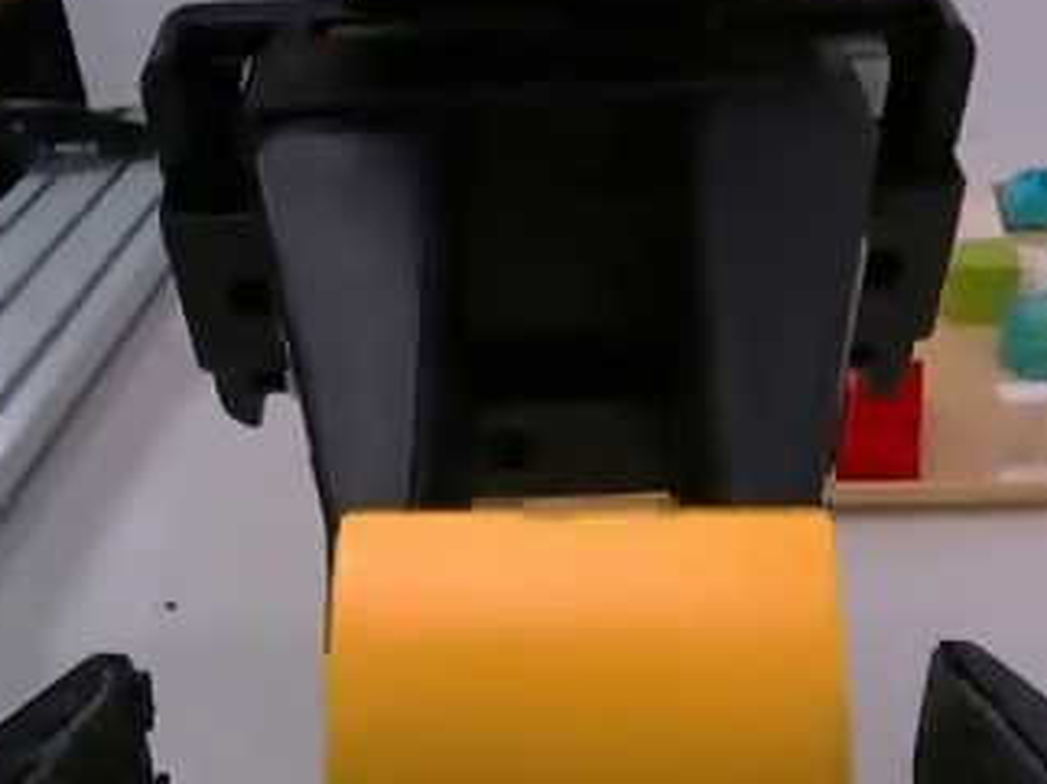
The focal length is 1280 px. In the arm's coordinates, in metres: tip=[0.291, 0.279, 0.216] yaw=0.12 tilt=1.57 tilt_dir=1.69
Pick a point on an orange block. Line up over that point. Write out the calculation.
Orange block: pixel (593, 665)
Where the gripper would land: (536, 720)
Gap right in the picture: about 0.004 m
Gap up in the picture: about -0.012 m, ignoring height (the point only appears above the landing spot because of the viewpoint)
Picture right, in the arm's axes = (cos(yaw), sin(yaw)) = (cos(0.12), sin(0.12)) = (0.993, 0.120)
Picture up, in the arm's axes = (-sin(yaw), cos(yaw)) = (-0.120, 0.993)
Move = gap right * picture right + gap up * picture up = 0.004 * (0.993, 0.120) + (-0.012) * (-0.120, 0.993) = (0.005, -0.011) m
Goal = tip + move = (0.291, 0.279) + (0.005, -0.011) = (0.296, 0.268) m
Distance to move = sqrt(0.005^2 + (-0.011)^2) = 0.012 m
Lined up before the move (within 0.02 m)? 0.012 < 0.02, so yes
